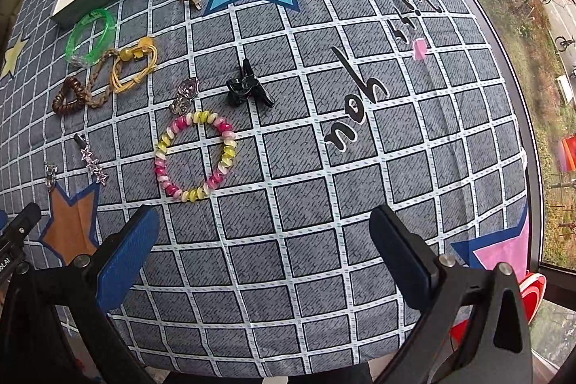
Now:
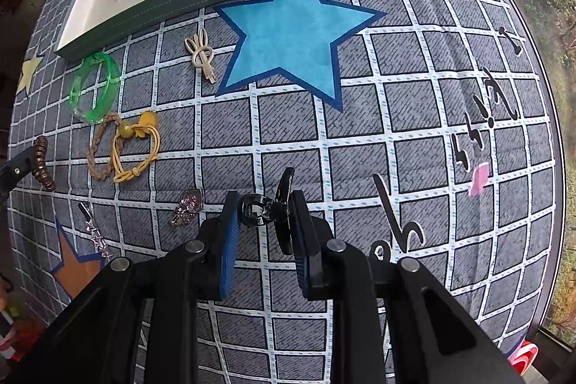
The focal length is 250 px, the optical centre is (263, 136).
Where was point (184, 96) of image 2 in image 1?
[176, 22]
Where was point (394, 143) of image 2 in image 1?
[342, 26]
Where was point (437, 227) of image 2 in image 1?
[395, 82]
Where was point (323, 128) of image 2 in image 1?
[287, 22]
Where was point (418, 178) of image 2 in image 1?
[367, 47]
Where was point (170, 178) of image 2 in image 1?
[167, 80]
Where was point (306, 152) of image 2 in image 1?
[277, 38]
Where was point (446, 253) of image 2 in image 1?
[411, 104]
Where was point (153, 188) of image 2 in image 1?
[151, 94]
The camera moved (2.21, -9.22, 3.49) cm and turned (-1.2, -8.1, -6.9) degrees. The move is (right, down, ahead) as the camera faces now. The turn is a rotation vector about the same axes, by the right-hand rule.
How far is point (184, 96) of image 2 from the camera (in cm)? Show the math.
Same point in image 1: (176, 22)
Lens distortion: too large to triangulate
Estimated depth ≈ 18.6 cm
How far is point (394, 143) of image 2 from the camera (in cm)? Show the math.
Same point in image 1: (342, 26)
Lens distortion: too large to triangulate
Estimated depth ≈ 14.3 cm
